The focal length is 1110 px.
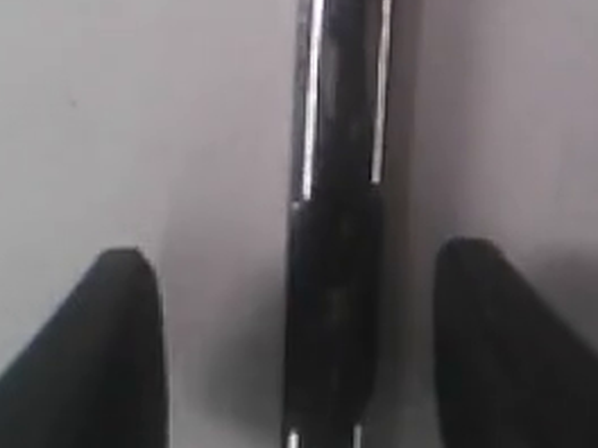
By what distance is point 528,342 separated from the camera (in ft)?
0.331

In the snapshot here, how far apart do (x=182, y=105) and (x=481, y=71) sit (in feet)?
0.115

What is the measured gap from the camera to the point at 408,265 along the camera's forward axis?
0.132m

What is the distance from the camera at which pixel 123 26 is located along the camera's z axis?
13.0cm

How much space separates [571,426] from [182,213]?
5.7 centimetres

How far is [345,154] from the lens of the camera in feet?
0.415

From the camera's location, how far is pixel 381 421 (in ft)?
0.440

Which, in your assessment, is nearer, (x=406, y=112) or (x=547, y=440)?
(x=547, y=440)

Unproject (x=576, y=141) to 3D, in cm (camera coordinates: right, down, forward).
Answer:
(3.2, -0.9, 12.8)

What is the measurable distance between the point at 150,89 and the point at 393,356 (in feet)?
0.139

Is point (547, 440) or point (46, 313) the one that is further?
point (46, 313)

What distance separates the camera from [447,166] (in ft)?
0.426

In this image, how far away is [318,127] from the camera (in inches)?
4.98

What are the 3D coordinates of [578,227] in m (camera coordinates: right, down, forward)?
(0.032, 0.000, 0.129)

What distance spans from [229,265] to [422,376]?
0.110 ft

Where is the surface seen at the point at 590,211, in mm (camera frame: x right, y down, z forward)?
(33, -2, 129)

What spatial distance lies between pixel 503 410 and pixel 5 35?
73 mm

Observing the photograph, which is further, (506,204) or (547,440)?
(506,204)

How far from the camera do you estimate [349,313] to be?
128 millimetres

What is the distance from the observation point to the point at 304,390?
0.130 m
